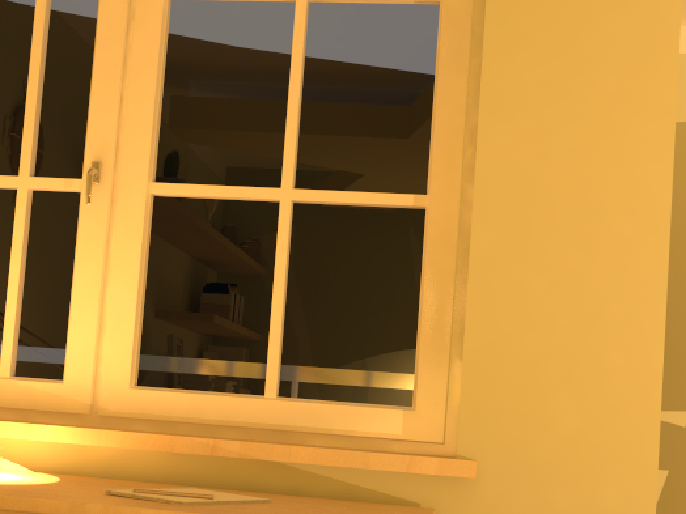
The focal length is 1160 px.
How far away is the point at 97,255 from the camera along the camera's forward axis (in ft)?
10.0

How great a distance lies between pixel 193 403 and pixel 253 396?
6.2 inches

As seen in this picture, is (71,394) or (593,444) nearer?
(593,444)

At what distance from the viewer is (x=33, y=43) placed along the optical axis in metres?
3.17

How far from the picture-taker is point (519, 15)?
2.90m

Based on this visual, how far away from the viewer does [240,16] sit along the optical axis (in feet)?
10.3

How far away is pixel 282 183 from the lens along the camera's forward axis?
3039 millimetres

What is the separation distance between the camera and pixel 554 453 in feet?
8.97

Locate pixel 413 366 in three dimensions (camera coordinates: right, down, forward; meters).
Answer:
(0.18, 0.28, 2.95)

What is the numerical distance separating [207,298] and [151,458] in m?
0.45

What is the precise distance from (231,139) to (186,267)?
36 centimetres

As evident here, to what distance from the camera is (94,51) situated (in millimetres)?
3137

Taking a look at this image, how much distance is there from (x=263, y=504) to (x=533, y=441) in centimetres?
70

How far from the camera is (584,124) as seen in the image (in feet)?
9.31

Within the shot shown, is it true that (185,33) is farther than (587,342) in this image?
Yes

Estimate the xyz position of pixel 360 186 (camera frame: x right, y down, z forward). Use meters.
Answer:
(0.04, -0.18, 3.03)

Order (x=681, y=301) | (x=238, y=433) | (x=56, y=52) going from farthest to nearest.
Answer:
(x=681, y=301), (x=56, y=52), (x=238, y=433)

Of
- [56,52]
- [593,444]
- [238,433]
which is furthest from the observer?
[56,52]

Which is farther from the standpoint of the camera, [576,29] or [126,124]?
[126,124]

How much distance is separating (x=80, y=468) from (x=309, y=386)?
0.61 meters

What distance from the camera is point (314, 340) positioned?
299 cm

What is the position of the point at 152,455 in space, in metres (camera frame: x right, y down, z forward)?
(-0.47, 0.49, 2.83)

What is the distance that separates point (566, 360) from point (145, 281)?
1102 millimetres
